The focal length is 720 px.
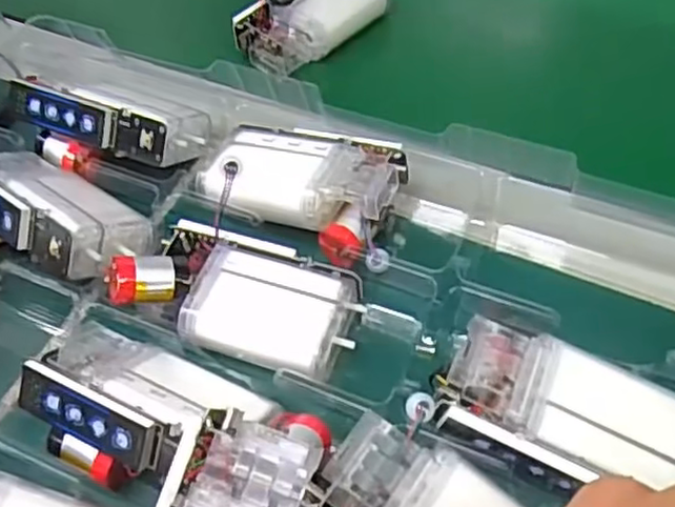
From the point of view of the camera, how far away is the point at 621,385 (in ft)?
0.758

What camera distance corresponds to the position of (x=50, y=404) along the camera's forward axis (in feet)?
0.735

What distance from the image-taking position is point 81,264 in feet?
0.835

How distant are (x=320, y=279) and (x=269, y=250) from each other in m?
0.023

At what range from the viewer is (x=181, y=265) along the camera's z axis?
25.8 centimetres

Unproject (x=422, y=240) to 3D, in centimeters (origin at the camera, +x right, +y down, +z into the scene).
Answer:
(3.9, -0.6, 33.1)

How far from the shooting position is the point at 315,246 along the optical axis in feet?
0.936

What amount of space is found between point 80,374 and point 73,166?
0.117 m

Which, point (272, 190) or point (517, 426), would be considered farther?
point (272, 190)

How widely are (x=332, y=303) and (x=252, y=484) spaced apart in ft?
0.270

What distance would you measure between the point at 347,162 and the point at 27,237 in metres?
0.123

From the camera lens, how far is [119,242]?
269mm

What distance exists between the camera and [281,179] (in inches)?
11.22

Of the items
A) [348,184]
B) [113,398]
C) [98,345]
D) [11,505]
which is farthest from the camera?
[348,184]

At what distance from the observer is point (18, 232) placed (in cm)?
26.3

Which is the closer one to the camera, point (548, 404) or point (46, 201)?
point (548, 404)

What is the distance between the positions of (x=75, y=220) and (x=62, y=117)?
0.067 metres

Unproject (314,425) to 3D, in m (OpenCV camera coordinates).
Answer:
(-0.007, 0.054, 0.226)

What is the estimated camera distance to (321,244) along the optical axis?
11.19 inches

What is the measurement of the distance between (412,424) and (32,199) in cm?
15.9

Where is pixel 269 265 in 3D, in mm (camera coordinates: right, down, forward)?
(-25, 4, 267)

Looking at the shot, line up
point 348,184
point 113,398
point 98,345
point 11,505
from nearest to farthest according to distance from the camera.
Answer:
point 11,505, point 113,398, point 98,345, point 348,184
